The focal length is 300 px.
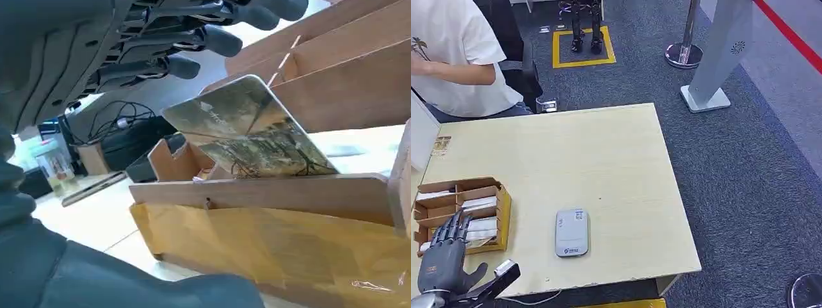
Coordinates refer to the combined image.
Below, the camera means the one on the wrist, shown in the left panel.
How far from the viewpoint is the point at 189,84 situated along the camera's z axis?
789 millimetres

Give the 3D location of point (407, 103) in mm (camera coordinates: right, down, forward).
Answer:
(102, -25, 144)

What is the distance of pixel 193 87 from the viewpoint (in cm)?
78.3

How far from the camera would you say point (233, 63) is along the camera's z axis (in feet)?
0.97

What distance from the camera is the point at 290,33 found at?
24.3 centimetres

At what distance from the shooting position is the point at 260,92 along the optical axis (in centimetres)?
8.8

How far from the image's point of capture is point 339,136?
0.15 meters

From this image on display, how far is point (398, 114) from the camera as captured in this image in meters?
0.15

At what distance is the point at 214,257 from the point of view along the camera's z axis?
0.19 meters

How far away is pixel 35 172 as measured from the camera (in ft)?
3.74
